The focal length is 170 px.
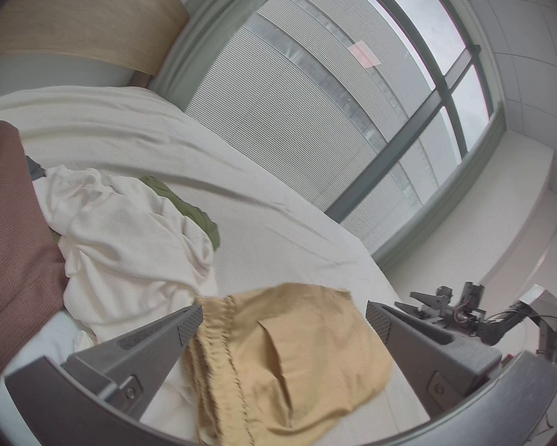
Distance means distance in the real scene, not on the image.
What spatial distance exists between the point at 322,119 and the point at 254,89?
1.607 feet

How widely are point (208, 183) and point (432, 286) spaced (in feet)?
6.903

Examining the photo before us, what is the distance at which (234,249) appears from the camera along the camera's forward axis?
0.311 meters

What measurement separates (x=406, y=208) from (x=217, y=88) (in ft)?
6.108

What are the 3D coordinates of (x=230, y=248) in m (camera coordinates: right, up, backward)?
(-0.086, -0.046, -0.306)

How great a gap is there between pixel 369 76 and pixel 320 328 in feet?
4.928

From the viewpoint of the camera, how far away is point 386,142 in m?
1.220

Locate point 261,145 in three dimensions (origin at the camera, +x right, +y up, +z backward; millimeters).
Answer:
(-113, 507, -1084)

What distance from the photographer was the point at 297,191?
4.302ft

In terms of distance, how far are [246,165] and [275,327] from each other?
68.8 cm

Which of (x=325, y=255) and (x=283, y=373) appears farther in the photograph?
(x=325, y=255)

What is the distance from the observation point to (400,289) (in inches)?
63.01

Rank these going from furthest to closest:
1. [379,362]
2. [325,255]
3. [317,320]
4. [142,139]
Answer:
1. [325,255]
2. [142,139]
3. [379,362]
4. [317,320]

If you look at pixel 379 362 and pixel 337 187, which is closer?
pixel 379 362

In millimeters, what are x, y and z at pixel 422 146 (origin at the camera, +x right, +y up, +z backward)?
(1249, 662, -1162)

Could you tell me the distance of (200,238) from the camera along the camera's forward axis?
223mm

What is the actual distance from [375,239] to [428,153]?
97.8cm

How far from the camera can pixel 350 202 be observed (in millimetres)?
1333

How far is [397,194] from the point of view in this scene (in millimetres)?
1370

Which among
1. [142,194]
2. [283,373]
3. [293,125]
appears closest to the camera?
[283,373]

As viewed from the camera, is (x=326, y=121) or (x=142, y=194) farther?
(x=326, y=121)

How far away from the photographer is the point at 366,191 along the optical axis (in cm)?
127.3

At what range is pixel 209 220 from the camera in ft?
0.898
